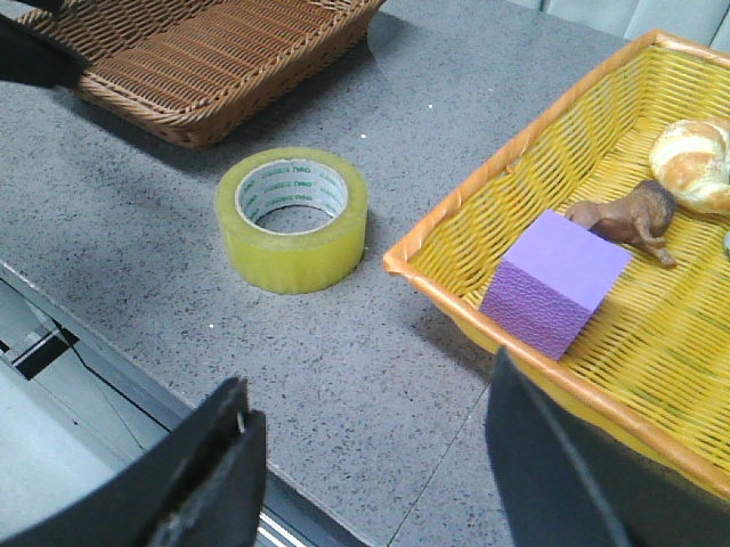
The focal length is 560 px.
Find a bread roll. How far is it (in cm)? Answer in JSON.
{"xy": [690, 154], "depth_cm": 44.0}
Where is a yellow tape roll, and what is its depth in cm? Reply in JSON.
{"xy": [298, 262], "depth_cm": 38.2}
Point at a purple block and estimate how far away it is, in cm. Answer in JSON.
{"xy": [559, 270], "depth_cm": 33.3}
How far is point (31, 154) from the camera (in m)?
0.499
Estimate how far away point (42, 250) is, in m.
0.428
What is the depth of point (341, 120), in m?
0.546
